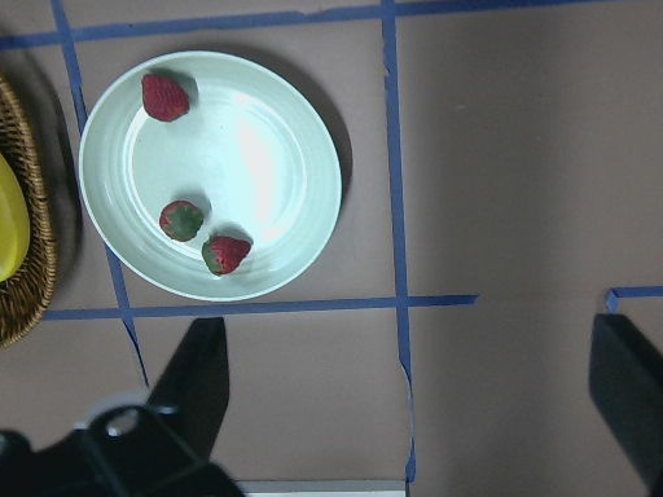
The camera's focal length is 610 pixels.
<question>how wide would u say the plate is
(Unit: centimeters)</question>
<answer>19.6 cm.</answer>
